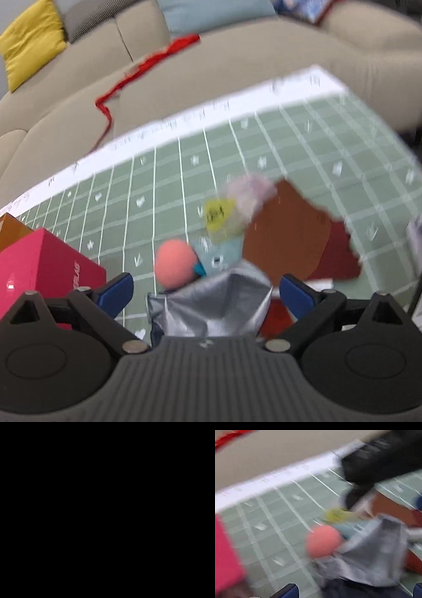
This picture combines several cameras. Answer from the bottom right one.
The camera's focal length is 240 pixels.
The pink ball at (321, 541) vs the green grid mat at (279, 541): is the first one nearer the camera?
yes
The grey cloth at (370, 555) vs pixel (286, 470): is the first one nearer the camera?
yes
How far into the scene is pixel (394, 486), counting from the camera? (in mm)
472 millimeters
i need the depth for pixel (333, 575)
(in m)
0.27 meters
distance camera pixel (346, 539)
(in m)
0.32 meters
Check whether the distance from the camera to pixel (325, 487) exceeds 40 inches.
no
